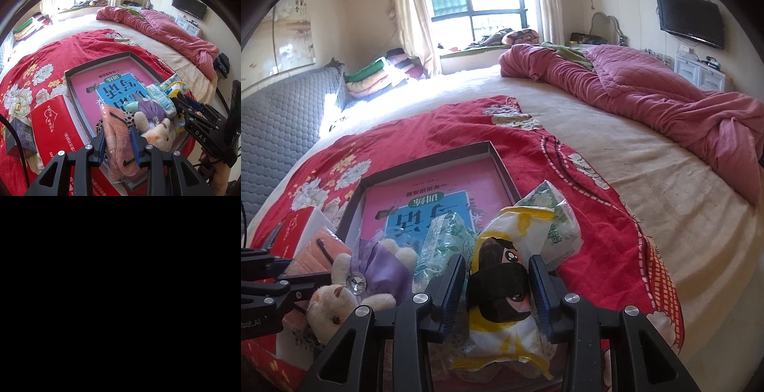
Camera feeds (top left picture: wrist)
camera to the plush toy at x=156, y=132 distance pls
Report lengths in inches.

It's roughly 4.1 inches from the lens.

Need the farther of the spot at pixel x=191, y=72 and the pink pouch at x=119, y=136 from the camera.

The spot at pixel x=191, y=72, by depth.

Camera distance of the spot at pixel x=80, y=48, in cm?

The spot at pixel x=80, y=48 sits about 30.9 centimetres away.

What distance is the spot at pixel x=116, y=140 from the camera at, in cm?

Depth: 9.4 centimetres.

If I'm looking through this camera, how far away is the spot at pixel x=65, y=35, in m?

Roughly 0.413 metres from the viewpoint.

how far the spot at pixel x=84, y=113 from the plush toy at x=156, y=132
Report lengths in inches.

My estimate is 5.9 inches.

